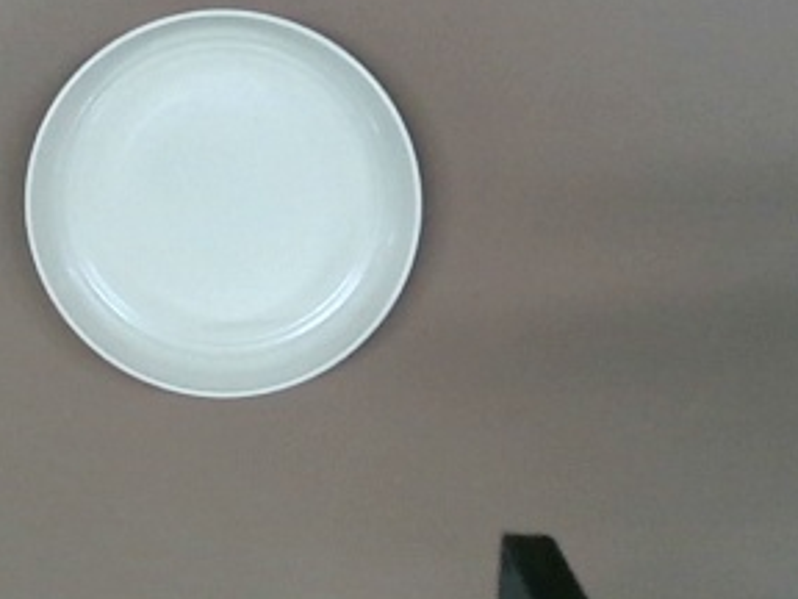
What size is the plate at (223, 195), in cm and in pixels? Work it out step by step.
Real size ≈ 19.9 cm
Opposite edges: (26, 202), (419, 202)
Apparent size = 419 − 26 = 393 px
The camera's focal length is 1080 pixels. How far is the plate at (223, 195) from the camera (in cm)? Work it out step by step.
Depth = focal length × real size ÷ apparent size = 1080 × 19.9 ÷ 393 = 54.7 cm
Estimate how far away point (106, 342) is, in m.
0.56
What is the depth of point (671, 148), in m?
0.56
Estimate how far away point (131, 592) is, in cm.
60.7
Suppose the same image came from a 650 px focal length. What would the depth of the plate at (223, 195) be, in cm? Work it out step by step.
Depth = focal length × real size ÷ apparent size = 650 × 19.9 ÷ 393 = 32.9 cm
